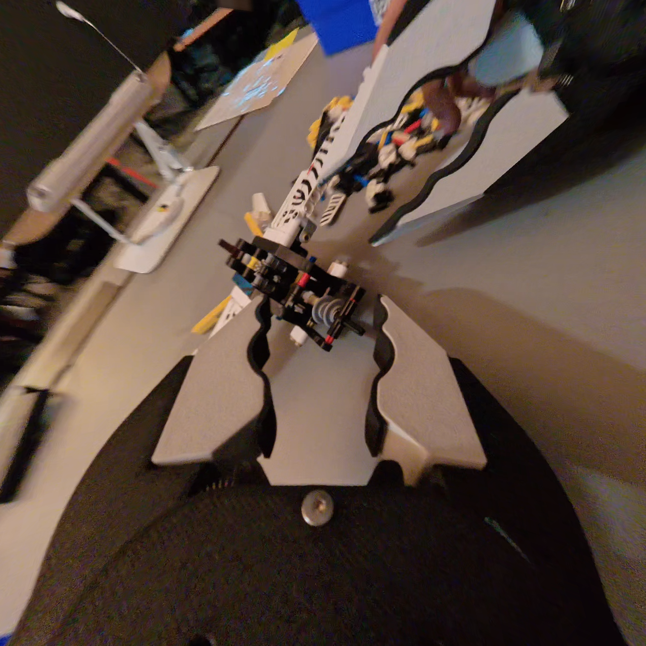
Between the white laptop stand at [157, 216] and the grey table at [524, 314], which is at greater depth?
The white laptop stand
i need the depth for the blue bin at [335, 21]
0.401 m
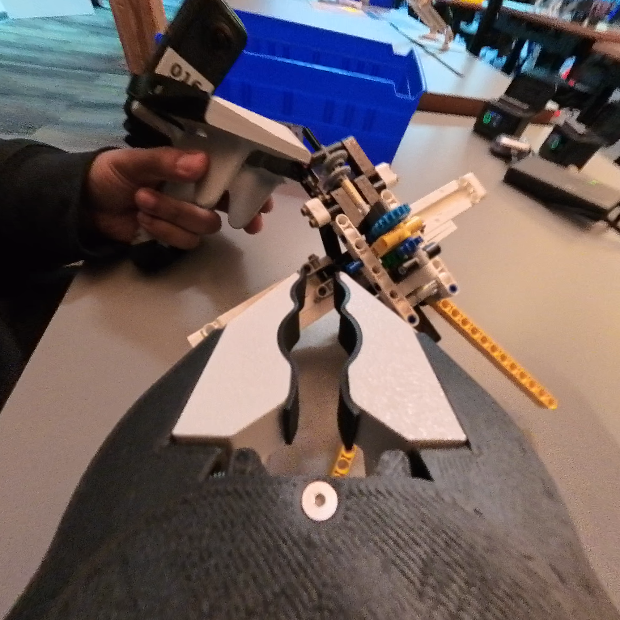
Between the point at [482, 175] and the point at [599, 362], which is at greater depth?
The point at [482, 175]
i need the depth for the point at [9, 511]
0.143 m
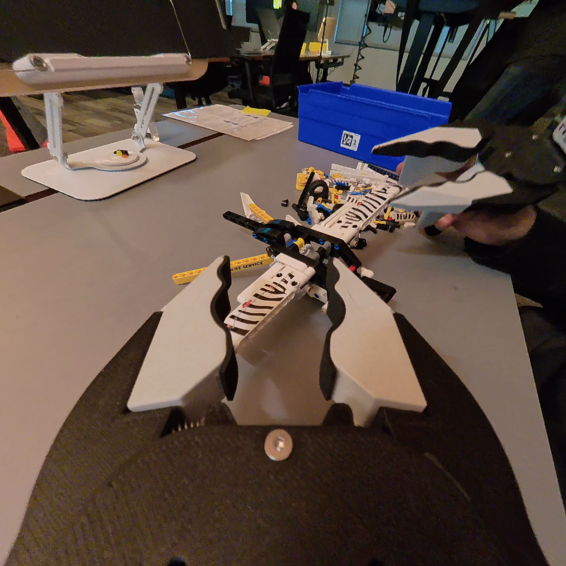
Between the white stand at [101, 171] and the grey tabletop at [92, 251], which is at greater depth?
The white stand
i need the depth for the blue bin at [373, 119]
0.459 m
